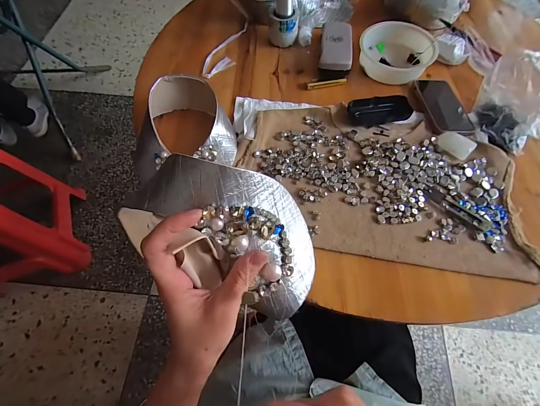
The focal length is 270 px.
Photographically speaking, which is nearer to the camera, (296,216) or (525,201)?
(296,216)

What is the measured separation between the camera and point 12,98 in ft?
3.593

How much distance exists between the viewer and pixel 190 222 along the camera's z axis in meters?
0.199

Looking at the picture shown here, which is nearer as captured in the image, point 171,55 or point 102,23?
point 171,55

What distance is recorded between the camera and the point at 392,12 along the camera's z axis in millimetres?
629

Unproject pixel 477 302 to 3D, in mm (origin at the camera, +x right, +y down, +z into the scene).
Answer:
(272, 130, 358)

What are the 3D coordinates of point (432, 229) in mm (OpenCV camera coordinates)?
(237, 39, 399)

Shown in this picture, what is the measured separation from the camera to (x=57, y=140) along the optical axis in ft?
4.127

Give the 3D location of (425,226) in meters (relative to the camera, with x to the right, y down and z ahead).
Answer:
(0.229, 0.035, 0.402)

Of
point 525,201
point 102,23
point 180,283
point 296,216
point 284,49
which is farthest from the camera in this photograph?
point 102,23

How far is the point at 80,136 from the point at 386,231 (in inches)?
59.96

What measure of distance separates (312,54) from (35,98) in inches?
52.66

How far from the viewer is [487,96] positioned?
463mm

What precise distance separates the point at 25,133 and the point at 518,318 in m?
2.141

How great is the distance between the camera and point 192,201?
0.721 feet

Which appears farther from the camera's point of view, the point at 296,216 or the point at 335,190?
the point at 335,190

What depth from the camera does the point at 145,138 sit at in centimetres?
45.9

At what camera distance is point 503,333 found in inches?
38.68

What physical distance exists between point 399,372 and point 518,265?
229mm

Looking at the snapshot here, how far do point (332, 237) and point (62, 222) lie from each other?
1073 millimetres

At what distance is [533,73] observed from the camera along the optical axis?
17.22 inches

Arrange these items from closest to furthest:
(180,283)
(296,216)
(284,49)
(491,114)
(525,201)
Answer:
(180,283) → (296,216) → (525,201) → (491,114) → (284,49)

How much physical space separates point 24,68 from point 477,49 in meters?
2.169
